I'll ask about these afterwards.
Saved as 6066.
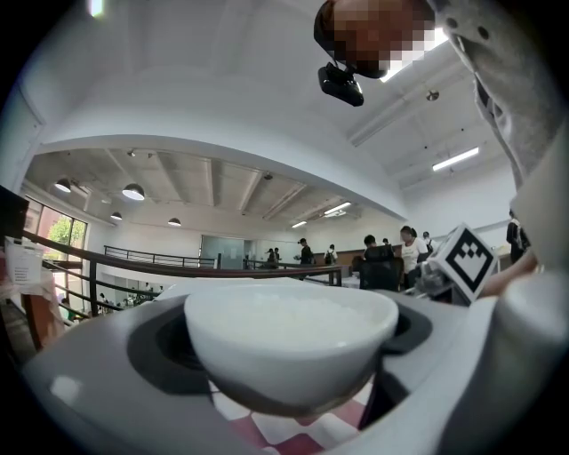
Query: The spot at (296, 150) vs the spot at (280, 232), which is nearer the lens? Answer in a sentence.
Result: The spot at (296, 150) sits closer.
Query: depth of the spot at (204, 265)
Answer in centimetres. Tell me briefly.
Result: Around 442 centimetres.
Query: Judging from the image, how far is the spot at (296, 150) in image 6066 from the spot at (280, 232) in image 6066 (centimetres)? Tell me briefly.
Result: Estimated: 374 centimetres.
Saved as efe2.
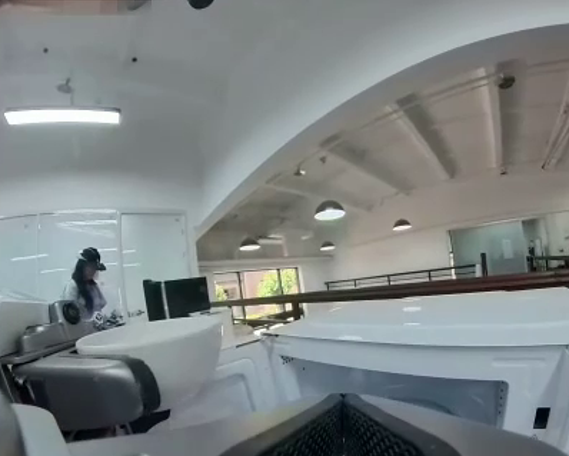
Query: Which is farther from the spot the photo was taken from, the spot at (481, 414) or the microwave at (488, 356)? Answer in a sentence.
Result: The spot at (481, 414) lies farther out.
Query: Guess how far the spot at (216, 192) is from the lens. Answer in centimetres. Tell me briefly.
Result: 288 centimetres from the camera.
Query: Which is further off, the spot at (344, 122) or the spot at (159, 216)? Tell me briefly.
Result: The spot at (159, 216), by depth.
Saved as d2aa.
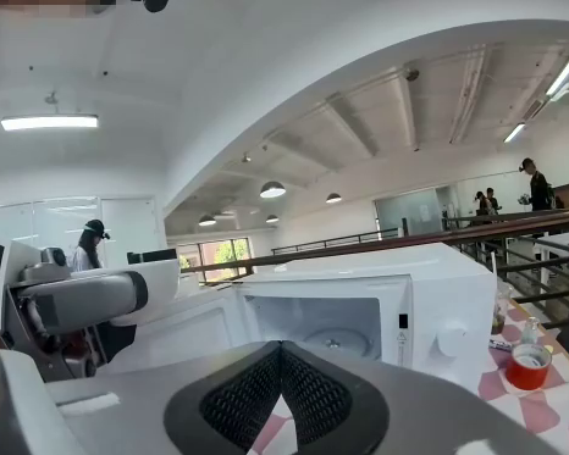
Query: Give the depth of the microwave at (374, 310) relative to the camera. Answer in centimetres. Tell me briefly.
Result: Roughly 45 centimetres from the viewpoint.
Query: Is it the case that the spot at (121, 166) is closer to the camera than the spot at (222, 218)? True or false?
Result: True
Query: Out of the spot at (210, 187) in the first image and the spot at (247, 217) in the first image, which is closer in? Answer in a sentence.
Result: The spot at (210, 187) in the first image is in front.
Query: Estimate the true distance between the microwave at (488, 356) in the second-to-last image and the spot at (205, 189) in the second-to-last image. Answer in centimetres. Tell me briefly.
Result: Best guess: 351 centimetres.
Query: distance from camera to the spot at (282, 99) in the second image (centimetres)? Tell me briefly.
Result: Around 189 centimetres.
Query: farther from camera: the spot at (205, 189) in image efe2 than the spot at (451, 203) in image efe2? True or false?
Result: False
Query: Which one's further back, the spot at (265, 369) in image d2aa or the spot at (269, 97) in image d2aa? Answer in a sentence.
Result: The spot at (269, 97) in image d2aa sits farther back.
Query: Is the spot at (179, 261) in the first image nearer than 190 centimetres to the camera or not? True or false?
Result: False
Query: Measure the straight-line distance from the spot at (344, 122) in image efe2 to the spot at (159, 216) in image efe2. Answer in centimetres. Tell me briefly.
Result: ~279 centimetres
